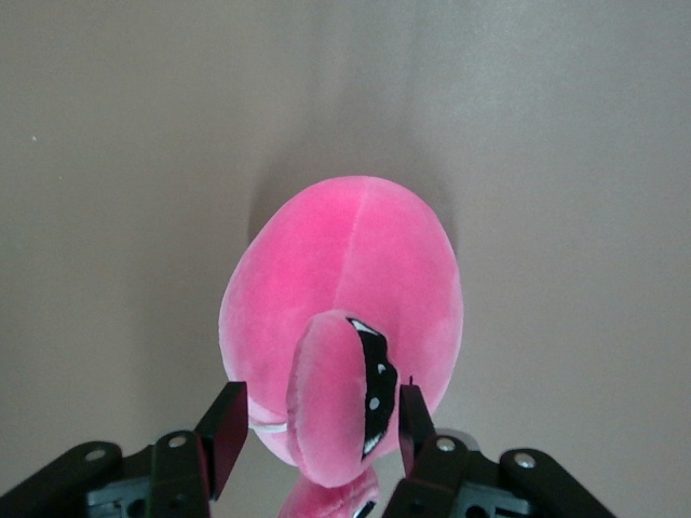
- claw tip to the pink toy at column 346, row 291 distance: 6 centimeters
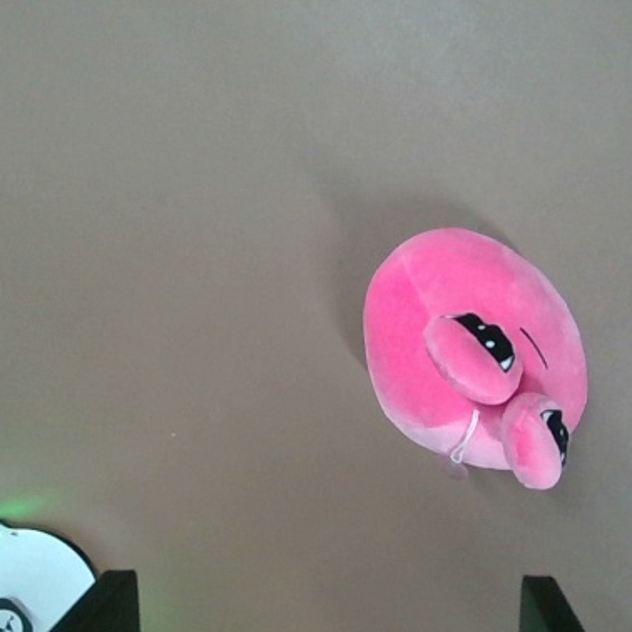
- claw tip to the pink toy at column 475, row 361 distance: 22 centimeters
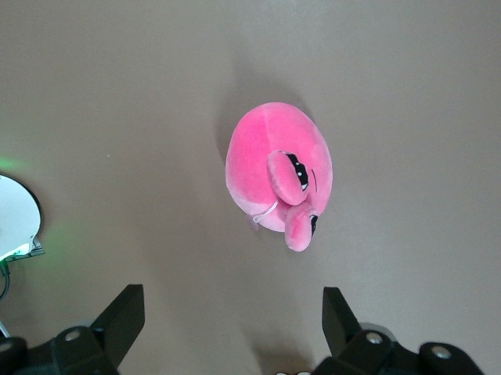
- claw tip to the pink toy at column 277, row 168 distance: 19 centimeters
